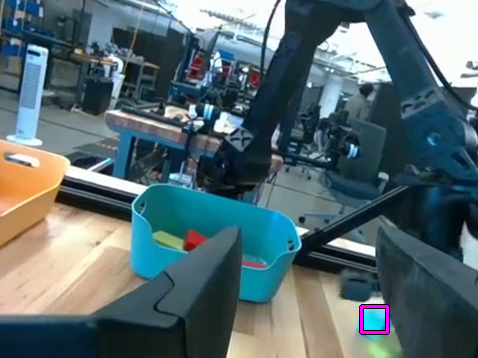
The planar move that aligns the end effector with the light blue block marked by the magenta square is 10.4 centimeters right and 25.5 centimeters down.
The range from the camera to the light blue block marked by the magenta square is 44.5 centimeters.
